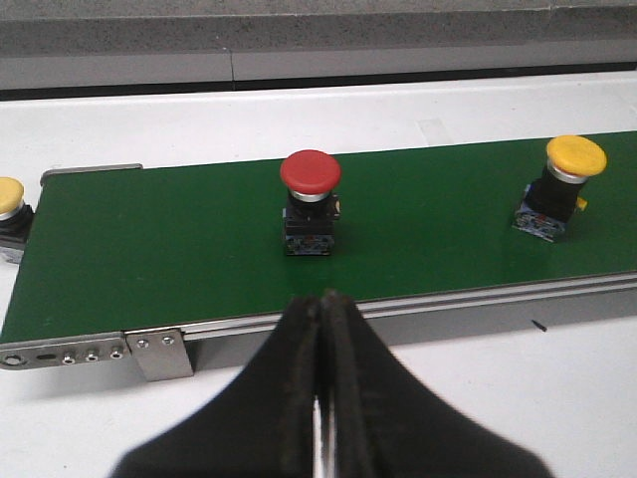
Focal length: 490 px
From the camera's view, which way should the red button at (311, 171) not be slid if it is meant to get closer to the yellow button at (575, 154) sideways: right or left?
(A) left
(B) right
A
After swapping the positions of the yellow button at (575, 154) and the red button at (311, 171) in an editor, which side of the red button at (311, 171) is the yellow button at (575, 154) on, right or left?
(A) left
(B) right
A
